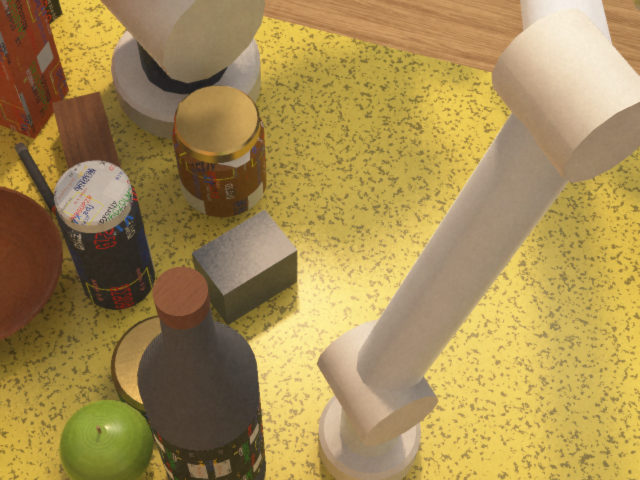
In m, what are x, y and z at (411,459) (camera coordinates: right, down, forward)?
(0.069, 0.165, 0.840)

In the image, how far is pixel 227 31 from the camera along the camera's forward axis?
931 mm

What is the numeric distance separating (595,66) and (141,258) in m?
0.453

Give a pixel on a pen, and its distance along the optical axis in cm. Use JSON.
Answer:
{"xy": [36, 176], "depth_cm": 98.6}

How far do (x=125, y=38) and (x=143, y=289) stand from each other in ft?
0.836

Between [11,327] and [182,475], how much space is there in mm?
221

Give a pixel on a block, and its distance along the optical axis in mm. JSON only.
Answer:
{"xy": [247, 266], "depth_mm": 892}

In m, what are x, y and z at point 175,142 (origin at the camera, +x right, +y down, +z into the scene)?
(-0.119, -0.080, 0.919)

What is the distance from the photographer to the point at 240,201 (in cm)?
95.6

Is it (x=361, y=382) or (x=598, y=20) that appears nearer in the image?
(x=598, y=20)

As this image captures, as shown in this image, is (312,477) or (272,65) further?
(272,65)

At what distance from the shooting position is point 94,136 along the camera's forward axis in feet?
3.167

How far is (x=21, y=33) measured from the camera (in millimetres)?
924

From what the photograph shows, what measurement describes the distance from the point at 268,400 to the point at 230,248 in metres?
0.126

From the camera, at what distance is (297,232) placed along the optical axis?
0.972 meters

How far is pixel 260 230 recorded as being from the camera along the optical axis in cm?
90.9

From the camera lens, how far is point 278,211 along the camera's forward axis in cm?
98.2

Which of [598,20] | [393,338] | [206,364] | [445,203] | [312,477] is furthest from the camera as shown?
[445,203]

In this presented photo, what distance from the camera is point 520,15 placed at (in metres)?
2.004
